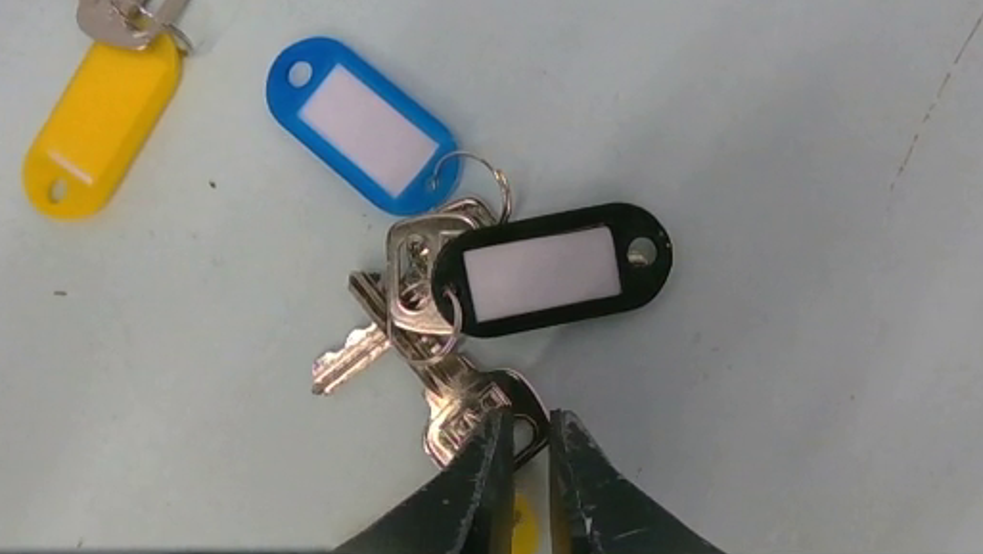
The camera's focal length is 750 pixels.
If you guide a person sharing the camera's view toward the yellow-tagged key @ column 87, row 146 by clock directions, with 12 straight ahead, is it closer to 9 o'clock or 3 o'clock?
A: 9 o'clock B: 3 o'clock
A: 9 o'clock
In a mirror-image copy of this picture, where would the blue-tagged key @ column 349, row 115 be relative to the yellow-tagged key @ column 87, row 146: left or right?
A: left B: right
A: left
